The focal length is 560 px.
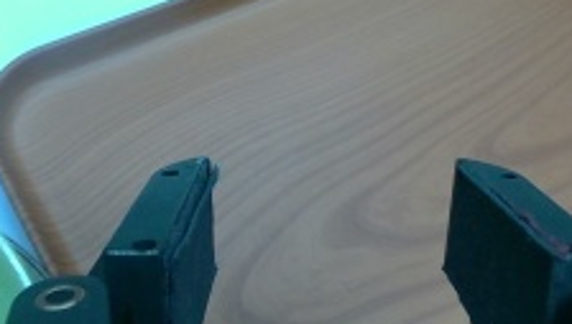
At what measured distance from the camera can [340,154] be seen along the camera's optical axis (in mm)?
222

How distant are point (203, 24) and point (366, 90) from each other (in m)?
0.08

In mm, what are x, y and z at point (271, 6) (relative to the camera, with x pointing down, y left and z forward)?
(-71, 7, 253)

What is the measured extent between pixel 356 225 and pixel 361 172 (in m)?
0.02

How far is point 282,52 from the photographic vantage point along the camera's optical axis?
0.792 feet

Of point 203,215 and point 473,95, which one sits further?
point 473,95

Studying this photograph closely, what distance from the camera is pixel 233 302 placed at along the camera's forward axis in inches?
7.32

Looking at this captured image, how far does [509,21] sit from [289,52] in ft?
0.38

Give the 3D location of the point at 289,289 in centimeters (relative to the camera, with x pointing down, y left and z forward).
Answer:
(4.4, -0.1, 19.2)

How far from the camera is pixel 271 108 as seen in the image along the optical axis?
0.744ft

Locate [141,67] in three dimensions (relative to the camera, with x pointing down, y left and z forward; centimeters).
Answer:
(-3.8, 5.8, 22.4)

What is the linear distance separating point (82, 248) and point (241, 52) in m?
0.10

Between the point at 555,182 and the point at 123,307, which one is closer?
the point at 123,307

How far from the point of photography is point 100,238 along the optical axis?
0.616 feet

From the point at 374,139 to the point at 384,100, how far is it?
21 millimetres

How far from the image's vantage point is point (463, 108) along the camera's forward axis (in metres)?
0.25

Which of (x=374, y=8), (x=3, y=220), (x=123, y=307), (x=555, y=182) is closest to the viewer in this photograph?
(x=123, y=307)

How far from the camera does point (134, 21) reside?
224mm

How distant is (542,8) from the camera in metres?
0.29

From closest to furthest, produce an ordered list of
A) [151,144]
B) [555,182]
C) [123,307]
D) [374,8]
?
[123,307]
[151,144]
[555,182]
[374,8]

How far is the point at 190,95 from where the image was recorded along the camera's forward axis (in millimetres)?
222

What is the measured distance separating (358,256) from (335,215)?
0.057ft

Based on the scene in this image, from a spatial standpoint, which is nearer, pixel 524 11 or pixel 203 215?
pixel 203 215
